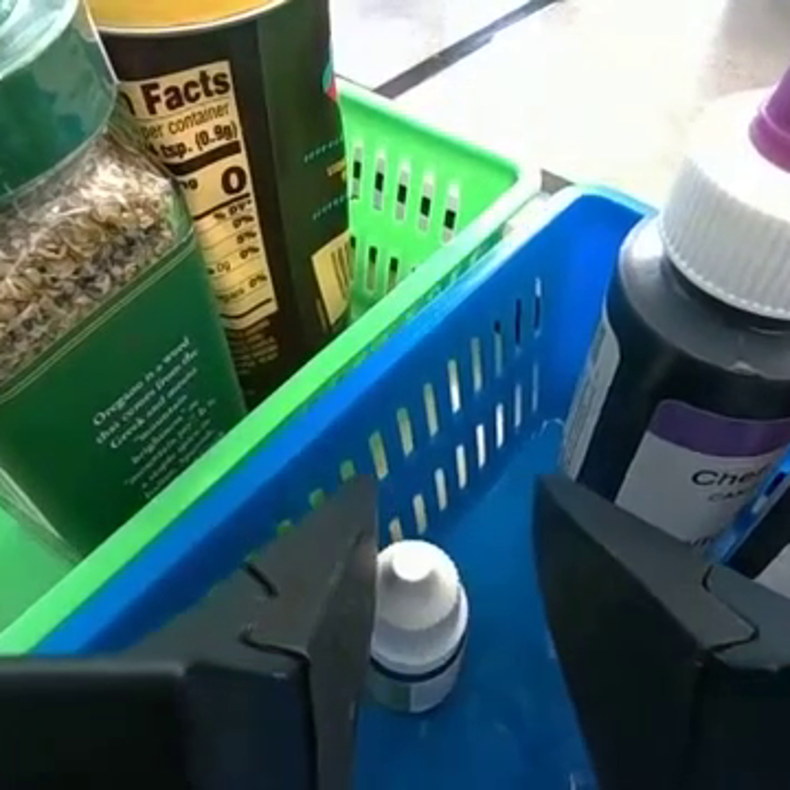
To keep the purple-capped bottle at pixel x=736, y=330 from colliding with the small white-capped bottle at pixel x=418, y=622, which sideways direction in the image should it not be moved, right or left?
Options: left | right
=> left
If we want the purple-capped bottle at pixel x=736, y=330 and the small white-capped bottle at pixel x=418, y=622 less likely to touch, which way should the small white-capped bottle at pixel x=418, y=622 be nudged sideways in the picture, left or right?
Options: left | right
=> left
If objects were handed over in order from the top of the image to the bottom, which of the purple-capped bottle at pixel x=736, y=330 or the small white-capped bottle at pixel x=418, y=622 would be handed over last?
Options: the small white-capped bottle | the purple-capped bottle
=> the small white-capped bottle
